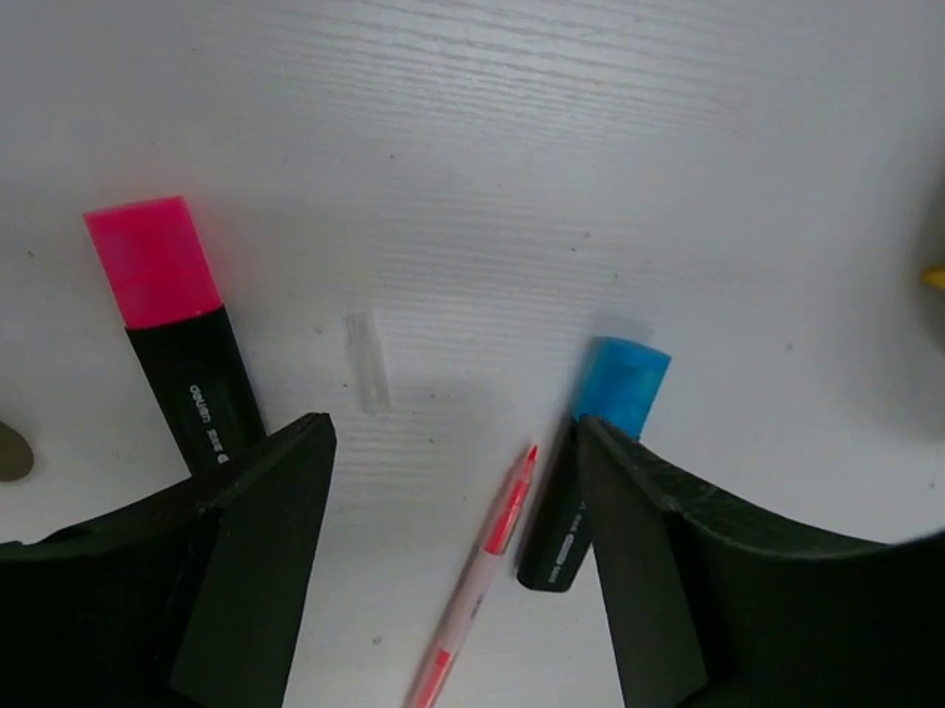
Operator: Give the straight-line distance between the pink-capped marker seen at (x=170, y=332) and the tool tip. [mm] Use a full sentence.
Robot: The separation between the fingertips and the pink-capped marker seen at (x=170, y=332) measures 84 millimeters.
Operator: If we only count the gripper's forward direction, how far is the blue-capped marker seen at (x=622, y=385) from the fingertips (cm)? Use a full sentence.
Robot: The approach-axis offset between the TCP and the blue-capped marker seen at (x=622, y=385) is 4 centimeters.
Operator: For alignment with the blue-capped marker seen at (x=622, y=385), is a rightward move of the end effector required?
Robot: yes
